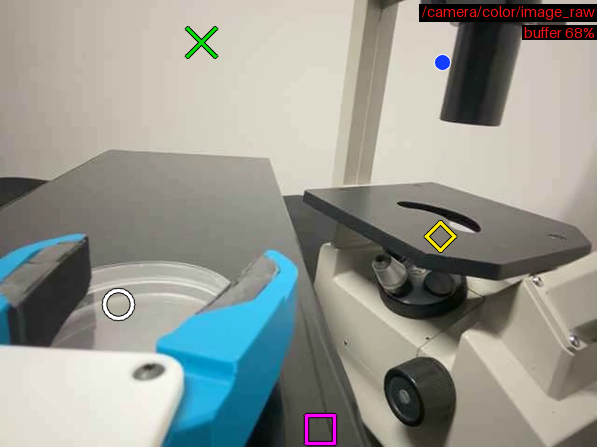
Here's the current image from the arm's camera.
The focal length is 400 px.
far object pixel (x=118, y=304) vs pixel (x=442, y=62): pixel (x=442, y=62)
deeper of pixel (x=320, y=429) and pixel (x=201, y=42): pixel (x=201, y=42)
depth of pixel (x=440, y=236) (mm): 292
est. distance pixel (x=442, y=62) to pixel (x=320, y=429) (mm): 880
